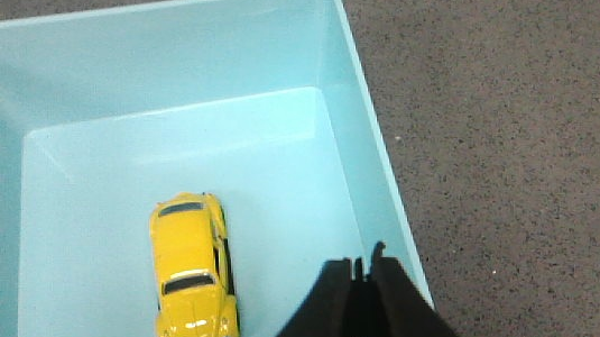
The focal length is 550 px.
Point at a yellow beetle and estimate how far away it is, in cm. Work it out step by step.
Position in the image: (197, 318)
Opposite edges: (156, 277), (230, 270)
Span in the image = √((230 − 156)² + (277 − 270)²) = 74 px
True span ≈ 4.4 cm
Depth = focal length × true span ÷ span in the image = 550 × 4.4 ÷ 74 = 32.7 cm
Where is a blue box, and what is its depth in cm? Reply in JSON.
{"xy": [230, 96], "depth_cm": 43.1}
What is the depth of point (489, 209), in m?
0.41
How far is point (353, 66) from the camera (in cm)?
33.4
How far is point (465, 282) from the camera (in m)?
0.38
